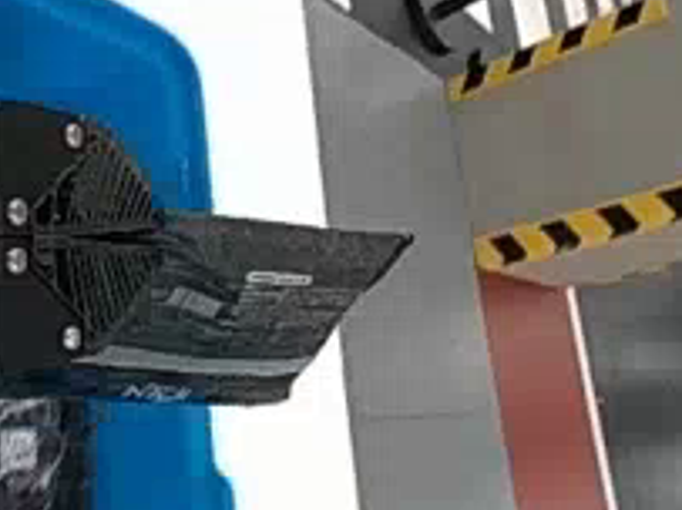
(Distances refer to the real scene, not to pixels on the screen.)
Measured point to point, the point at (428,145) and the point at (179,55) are 2.1 meters apart.
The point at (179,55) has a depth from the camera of 0.3 meters.
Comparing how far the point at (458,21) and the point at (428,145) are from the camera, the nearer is the point at (428,145).
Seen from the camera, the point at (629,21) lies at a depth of 2.2 meters.
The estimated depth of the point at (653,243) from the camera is 2.4 meters.
